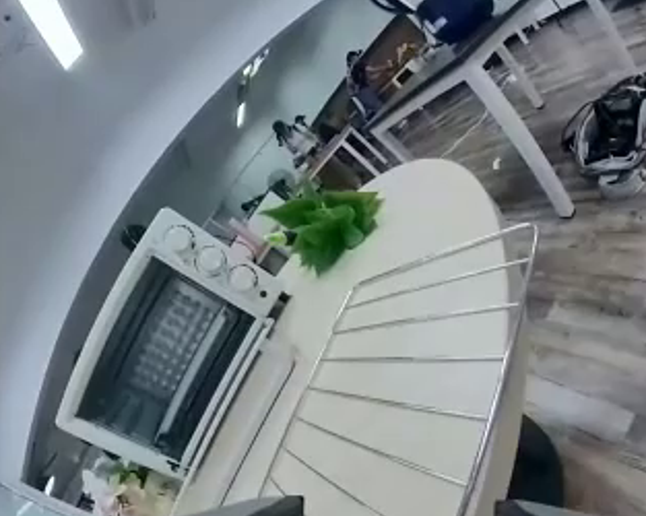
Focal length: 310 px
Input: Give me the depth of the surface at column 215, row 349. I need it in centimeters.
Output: The range from the camera to the surface at column 215, row 349 is 57.4 centimeters.
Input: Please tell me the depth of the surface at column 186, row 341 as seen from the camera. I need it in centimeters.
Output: In this image, the depth of the surface at column 186, row 341 is roughly 74.9 centimeters.
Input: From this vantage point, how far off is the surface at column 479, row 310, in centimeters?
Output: The depth of the surface at column 479, row 310 is 16.0 centimeters.
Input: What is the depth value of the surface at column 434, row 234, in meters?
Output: Seen from the camera, the surface at column 434, row 234 lies at a depth of 0.264 meters.
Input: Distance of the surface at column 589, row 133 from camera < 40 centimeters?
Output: no
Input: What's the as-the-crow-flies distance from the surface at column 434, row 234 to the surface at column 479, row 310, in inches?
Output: Going straight from the surface at column 434, row 234 to the surface at column 479, row 310 covers 4.5 inches.
